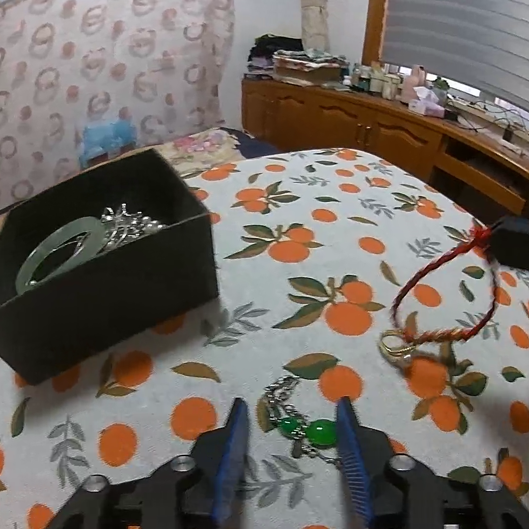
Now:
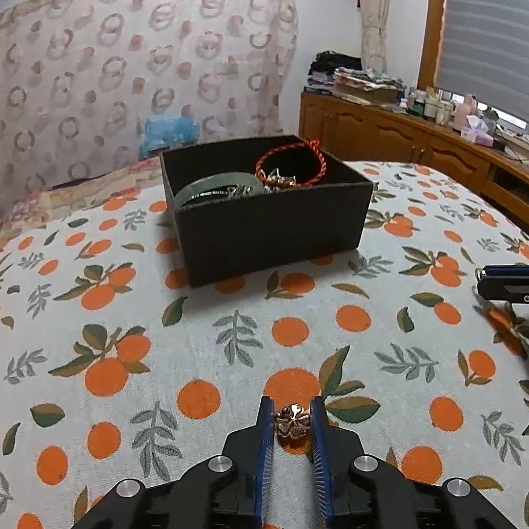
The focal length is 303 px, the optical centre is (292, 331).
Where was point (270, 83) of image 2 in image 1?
[207, 74]
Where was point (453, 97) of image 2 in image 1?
[400, 70]
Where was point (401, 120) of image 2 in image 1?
[344, 98]
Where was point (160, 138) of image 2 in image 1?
[98, 144]
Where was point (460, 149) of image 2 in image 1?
[409, 122]
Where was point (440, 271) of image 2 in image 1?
[341, 311]
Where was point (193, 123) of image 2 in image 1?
[131, 125]
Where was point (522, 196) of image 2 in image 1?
[478, 166]
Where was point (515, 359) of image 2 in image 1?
[446, 438]
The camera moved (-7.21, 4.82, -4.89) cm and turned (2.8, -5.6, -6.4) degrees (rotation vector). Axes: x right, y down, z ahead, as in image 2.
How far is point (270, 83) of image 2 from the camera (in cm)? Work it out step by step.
In image 1: (207, 74)
Lens distortion: too large to triangulate
Estimated depth: about 154.5 cm
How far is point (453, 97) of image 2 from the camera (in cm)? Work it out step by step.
In image 1: (400, 70)
Lens distortion: too large to triangulate
Estimated depth: about 125.9 cm
